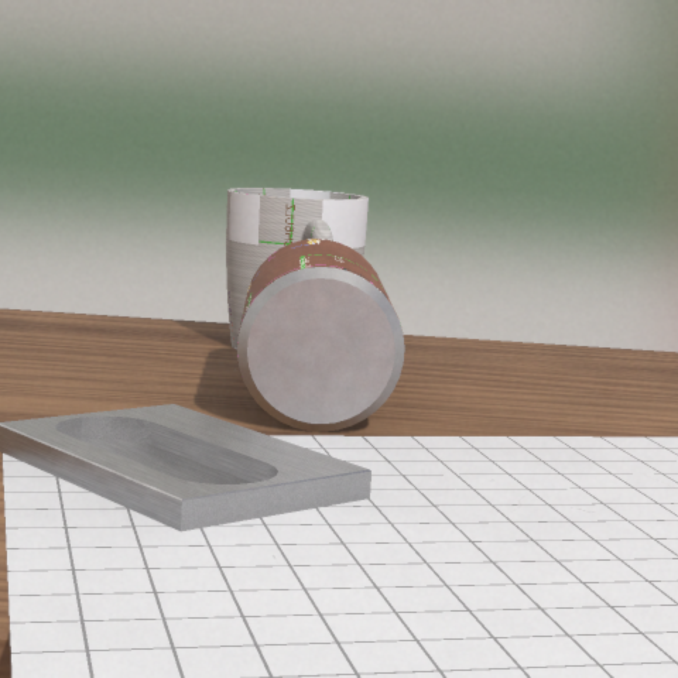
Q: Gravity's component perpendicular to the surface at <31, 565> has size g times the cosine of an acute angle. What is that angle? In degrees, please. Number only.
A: 0
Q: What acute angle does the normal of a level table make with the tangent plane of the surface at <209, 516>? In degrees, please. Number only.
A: 0
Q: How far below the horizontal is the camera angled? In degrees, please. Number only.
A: 9
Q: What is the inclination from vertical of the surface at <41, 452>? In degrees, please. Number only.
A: 0
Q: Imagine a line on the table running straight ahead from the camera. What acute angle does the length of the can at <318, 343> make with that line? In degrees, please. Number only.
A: 2
